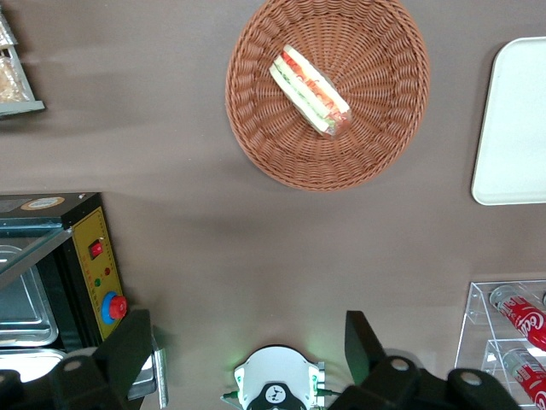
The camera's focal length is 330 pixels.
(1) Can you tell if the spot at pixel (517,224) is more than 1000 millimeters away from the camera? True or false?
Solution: False
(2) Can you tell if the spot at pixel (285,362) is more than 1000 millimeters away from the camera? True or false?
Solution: False
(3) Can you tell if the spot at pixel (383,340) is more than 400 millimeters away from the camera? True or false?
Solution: True
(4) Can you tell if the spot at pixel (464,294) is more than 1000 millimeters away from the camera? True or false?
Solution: False
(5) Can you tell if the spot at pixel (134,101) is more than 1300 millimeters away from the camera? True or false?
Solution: False
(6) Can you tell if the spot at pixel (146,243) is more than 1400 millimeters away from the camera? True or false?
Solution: False
